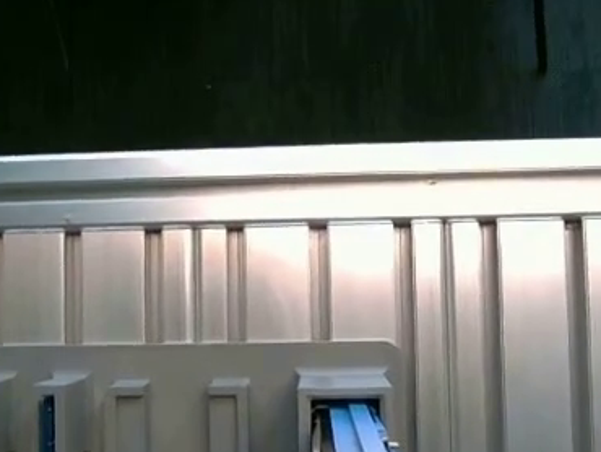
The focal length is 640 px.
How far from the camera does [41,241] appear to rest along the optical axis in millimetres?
300

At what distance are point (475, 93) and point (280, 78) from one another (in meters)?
0.33

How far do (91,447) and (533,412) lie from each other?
20.4cm

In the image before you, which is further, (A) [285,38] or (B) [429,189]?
(A) [285,38]

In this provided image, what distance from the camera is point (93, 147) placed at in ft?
3.58

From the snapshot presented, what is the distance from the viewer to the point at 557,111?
107.5 centimetres

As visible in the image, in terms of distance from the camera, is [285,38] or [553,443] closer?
[553,443]

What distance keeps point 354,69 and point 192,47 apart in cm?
27.9

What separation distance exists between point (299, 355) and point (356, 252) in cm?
5.4

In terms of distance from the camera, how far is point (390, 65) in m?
1.09

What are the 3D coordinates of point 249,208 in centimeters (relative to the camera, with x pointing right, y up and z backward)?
(-2.4, 0.8, -30.1)

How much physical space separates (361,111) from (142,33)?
400 millimetres

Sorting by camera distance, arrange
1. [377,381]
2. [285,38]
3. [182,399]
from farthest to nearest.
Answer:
[285,38] > [182,399] > [377,381]

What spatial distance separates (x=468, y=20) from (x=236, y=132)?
435 millimetres

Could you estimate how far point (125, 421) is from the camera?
0.28 metres

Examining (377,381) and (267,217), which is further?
(267,217)

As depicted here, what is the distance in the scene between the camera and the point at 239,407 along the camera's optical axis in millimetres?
281

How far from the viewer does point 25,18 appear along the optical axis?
1116mm

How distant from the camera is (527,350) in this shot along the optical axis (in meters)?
0.30

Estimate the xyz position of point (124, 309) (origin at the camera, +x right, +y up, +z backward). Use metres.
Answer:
(-0.082, -0.039, -0.298)

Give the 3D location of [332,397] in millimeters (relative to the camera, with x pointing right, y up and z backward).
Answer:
(13, -69, -257)

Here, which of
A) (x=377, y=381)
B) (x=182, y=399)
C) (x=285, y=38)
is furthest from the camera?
(x=285, y=38)

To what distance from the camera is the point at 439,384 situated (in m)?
0.30
